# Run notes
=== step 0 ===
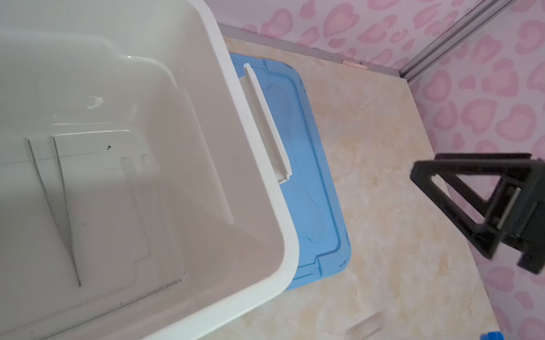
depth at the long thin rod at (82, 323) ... 28cm
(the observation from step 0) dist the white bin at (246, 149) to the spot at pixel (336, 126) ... 37cm
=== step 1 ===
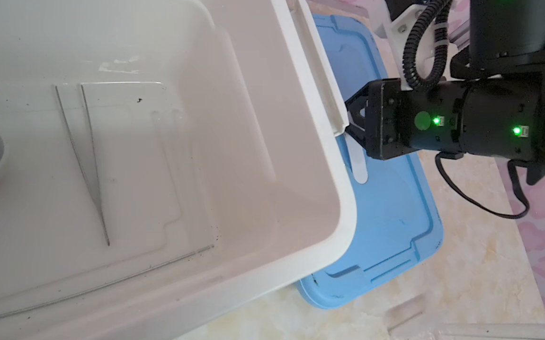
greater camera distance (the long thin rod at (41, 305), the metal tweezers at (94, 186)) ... the metal tweezers
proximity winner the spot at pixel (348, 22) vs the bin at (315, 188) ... the bin at (315, 188)
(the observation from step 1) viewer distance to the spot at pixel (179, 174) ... 32cm
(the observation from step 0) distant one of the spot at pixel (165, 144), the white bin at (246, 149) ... the spot at pixel (165, 144)
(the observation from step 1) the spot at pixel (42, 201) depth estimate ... 26cm
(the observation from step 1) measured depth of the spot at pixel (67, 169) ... 28cm
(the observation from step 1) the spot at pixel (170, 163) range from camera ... 32cm
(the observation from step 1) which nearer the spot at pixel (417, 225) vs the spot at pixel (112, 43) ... the spot at pixel (112, 43)
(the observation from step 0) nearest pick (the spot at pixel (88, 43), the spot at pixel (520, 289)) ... the spot at pixel (88, 43)
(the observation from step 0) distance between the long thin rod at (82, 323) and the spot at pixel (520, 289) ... 78cm
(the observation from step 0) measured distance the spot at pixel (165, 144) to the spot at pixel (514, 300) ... 75cm
